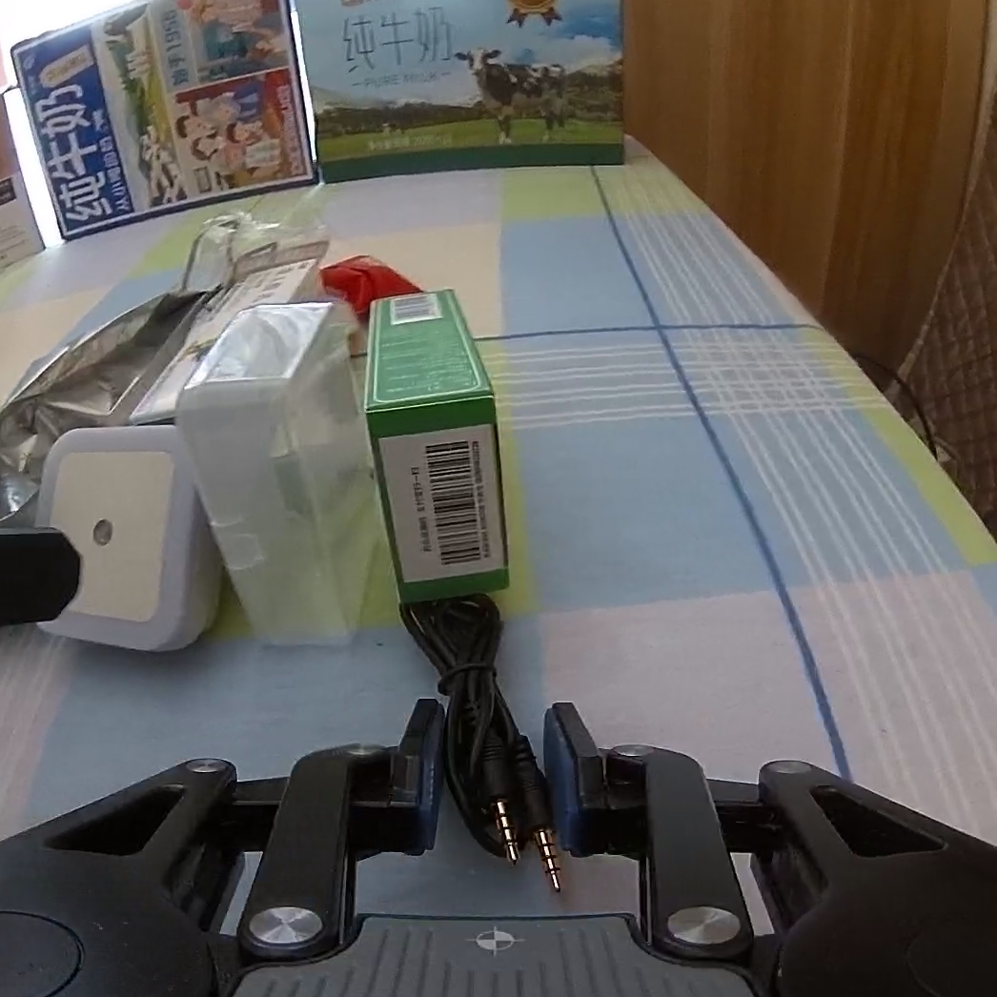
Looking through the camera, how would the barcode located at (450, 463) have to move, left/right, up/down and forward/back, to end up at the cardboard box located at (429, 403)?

left by 0.4 centimeters; up by 1.3 centimeters; back by 0.9 centimeters

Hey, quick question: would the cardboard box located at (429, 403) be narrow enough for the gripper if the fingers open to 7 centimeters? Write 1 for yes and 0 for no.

1

